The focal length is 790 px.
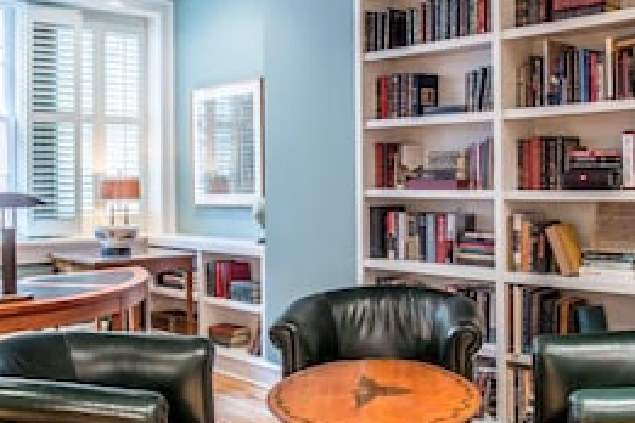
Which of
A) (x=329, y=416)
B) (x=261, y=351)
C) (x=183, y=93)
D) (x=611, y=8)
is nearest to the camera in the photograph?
(x=329, y=416)

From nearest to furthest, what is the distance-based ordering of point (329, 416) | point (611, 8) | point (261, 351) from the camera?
1. point (329, 416)
2. point (611, 8)
3. point (261, 351)

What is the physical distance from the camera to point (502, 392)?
141 inches

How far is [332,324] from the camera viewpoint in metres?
3.29

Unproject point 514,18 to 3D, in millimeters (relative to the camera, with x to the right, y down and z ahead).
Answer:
(881, -866, 3499)

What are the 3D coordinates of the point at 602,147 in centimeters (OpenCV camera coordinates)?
(124, -28, 343)

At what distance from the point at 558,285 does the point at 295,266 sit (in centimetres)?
165

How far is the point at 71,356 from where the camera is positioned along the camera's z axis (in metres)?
2.65

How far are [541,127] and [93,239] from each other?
3.56 metres

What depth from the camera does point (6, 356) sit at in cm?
245

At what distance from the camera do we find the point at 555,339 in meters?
2.63

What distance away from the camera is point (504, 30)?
348 centimetres

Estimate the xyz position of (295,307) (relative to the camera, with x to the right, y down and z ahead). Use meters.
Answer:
(-0.09, 0.38, 3.19)

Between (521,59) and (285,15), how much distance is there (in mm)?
1549

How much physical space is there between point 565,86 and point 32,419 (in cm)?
246

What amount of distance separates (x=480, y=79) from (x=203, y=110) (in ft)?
9.13

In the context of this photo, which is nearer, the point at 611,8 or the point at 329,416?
the point at 329,416

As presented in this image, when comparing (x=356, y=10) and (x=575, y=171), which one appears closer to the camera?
(x=575, y=171)

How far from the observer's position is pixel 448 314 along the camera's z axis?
3163 millimetres

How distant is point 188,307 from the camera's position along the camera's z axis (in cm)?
544

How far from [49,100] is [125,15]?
0.95 meters

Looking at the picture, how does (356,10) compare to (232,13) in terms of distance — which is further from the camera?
(232,13)

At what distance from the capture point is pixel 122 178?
595 centimetres
